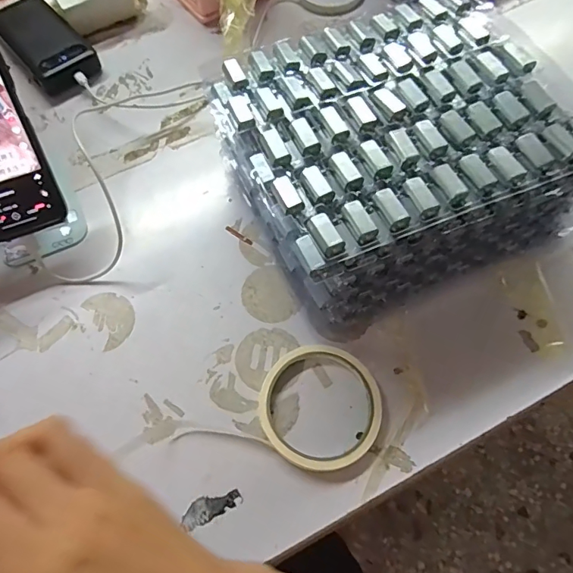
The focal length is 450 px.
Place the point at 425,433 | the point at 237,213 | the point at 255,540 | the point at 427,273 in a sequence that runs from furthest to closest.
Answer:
the point at 237,213
the point at 427,273
the point at 425,433
the point at 255,540

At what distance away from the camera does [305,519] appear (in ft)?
1.04

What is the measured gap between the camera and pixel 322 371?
1.195 ft

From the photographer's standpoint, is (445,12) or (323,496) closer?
(323,496)

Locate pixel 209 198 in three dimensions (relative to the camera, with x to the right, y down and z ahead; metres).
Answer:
(-0.077, -0.086, 0.441)

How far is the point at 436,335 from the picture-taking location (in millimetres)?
380

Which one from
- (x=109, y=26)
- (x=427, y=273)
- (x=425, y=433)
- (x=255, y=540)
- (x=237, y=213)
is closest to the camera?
(x=255, y=540)

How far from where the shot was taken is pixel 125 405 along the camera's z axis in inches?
13.62

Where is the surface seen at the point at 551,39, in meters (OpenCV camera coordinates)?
(0.298, -0.279, 0.541)

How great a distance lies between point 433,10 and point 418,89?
98 millimetres

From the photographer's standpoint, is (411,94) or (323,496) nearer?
(323,496)

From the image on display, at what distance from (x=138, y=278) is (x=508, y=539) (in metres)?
0.98

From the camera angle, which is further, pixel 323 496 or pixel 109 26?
pixel 109 26

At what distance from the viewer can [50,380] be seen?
13.89 inches

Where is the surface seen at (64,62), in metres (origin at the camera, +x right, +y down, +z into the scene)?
(-0.248, -0.250, 0.485)

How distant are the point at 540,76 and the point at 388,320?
226 mm

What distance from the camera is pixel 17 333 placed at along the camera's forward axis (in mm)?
369

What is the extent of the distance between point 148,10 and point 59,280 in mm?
383

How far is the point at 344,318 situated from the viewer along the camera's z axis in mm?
372

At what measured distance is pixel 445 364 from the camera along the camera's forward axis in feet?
1.22

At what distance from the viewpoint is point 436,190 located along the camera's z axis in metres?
0.32

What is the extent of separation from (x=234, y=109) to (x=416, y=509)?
943 mm

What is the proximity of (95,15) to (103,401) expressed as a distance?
463 mm
